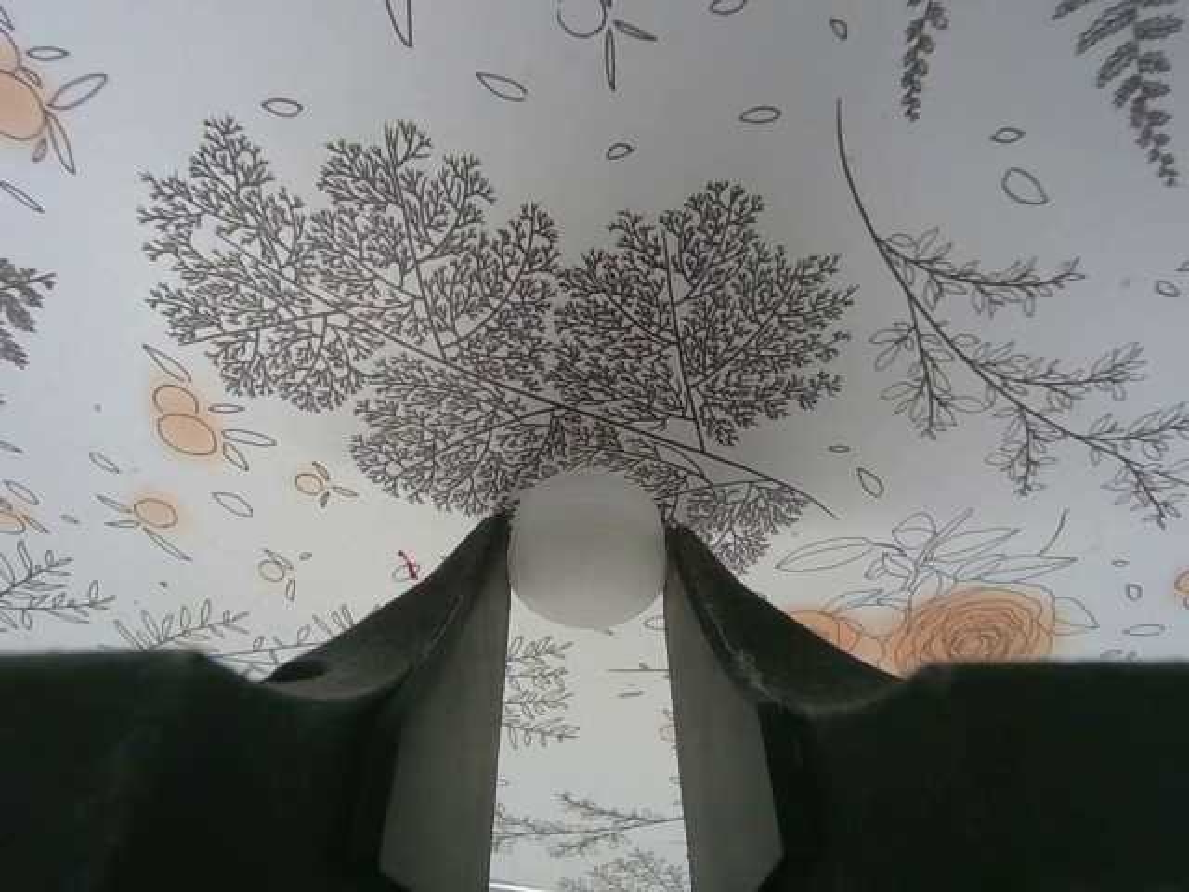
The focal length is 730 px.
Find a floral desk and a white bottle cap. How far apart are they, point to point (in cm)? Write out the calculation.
Floral desk: at (558, 223), depth: about 11.8 cm
White bottle cap: at (586, 545), depth: about 14.3 cm
Difference in the image plane: about 5.6 cm
Depth difference = 14.3 - 11.8 = 2.5 cm
Straight-line distance = sqrt(difference in the image plane^2 + depth difference^2) = sqrt(5.6^2 + 2.5^2) = 6.1 cm
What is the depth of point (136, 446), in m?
0.144
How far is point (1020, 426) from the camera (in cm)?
13.9
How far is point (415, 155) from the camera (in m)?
0.112
